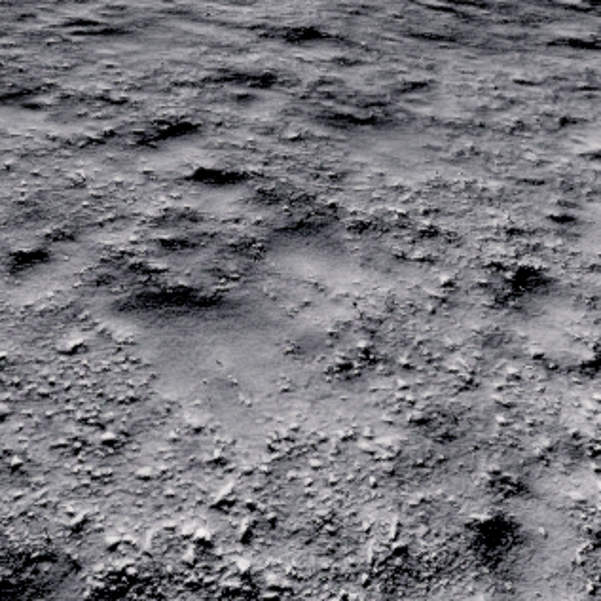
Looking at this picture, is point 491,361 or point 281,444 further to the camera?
point 491,361

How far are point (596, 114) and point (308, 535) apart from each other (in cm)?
833

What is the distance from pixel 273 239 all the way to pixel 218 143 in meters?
1.79

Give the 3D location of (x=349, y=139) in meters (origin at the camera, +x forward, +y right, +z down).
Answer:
(7.81, 0.61, -2.10)

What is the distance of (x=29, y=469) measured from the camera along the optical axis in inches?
158

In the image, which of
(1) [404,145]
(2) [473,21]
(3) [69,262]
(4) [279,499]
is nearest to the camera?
(4) [279,499]

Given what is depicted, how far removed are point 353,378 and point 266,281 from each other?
1166 mm

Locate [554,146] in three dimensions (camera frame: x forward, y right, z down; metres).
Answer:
(8.72, 3.34, -2.15)

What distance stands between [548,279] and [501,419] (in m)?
1.98

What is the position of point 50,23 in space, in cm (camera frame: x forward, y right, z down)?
(861, -398, -442)

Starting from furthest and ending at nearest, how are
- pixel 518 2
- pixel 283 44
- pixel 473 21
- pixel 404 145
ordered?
pixel 518 2, pixel 473 21, pixel 283 44, pixel 404 145

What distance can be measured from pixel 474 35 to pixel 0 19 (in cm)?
860

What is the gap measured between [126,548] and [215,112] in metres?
5.42

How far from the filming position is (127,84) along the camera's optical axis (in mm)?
7699

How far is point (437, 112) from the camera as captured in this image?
8791mm

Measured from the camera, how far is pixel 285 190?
265 inches

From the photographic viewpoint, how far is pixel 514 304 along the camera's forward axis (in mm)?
6215

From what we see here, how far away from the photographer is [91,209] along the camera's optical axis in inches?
229

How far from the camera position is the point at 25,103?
22.7 feet

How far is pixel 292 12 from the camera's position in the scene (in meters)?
10.6

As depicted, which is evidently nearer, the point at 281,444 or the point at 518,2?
the point at 281,444

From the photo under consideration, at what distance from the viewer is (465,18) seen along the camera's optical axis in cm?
1213

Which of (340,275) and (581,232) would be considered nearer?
(340,275)
